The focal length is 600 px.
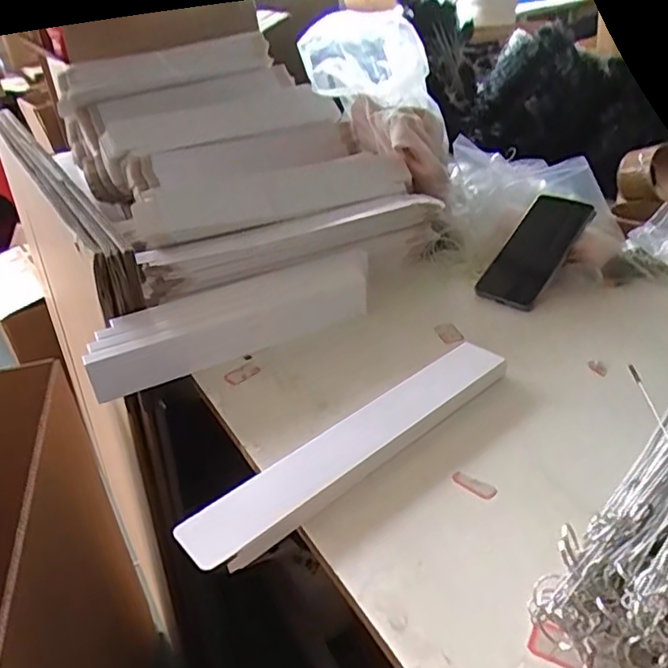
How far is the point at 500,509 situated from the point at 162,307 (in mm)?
398

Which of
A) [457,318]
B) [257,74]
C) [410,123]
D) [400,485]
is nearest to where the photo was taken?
[400,485]

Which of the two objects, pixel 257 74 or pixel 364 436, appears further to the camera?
pixel 257 74

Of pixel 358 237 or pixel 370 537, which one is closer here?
pixel 370 537

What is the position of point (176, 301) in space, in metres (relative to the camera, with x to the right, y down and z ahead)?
(-0.174, -0.035, 0.664)

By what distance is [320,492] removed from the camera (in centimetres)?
46.5

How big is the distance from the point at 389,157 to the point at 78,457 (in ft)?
2.420

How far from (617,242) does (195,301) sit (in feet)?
1.602

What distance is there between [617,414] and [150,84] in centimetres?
72.1

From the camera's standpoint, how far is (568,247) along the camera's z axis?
0.694 m

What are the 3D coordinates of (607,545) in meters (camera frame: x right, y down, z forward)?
(0.167, 0.130, 0.370)

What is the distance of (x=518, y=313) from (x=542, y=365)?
9.5cm

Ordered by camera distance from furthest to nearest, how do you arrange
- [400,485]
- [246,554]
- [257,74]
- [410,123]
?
[257,74] → [410,123] → [400,485] → [246,554]

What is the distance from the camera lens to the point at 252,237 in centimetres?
72.0

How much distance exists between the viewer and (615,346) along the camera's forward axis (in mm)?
609

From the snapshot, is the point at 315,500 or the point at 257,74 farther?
the point at 257,74

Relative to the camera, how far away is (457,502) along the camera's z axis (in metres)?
0.464

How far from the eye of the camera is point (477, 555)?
0.425m

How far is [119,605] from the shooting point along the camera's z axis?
1.149 meters

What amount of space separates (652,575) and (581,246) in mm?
440

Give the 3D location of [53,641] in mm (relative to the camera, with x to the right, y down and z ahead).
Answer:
(-528, 578, 1137)

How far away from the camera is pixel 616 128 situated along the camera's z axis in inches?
33.28

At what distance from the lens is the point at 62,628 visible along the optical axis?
3.743 ft
